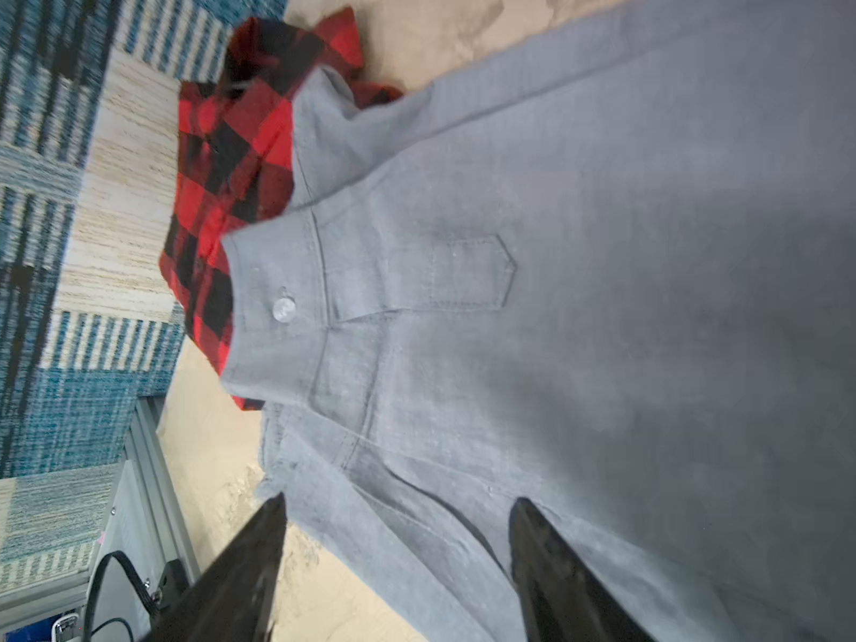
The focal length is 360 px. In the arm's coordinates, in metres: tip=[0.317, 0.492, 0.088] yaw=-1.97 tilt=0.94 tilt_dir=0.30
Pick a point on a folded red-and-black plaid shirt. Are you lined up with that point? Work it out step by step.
Folded red-and-black plaid shirt: at (222, 167)
Going straight down, the gripper lands at: (495, 481)
Offset right in the picture ≈ -0.174 m
Offset up in the picture ≈ 0.178 m
Picture right, in the arm's axes = (cos(yaw), sin(yaw)) = (cos(-1.97), sin(-1.97)) = (-0.389, -0.921)
Picture up, in the arm's axes = (-sin(yaw), cos(yaw)) = (0.921, -0.389)
Move = offset right × picture right + offset up × picture up = -0.174 × (-0.389, -0.921) + 0.178 × (0.921, -0.389) = (0.232, 0.091) m
Goal = tip + move = (0.317, 0.492) + (0.232, 0.091) = (0.549, 0.583) m
Length of the move = √(0.232² + 0.091²) = 0.249 m
Lined up (within 0.02 m)? 0.249 ≥ 0.02, so no
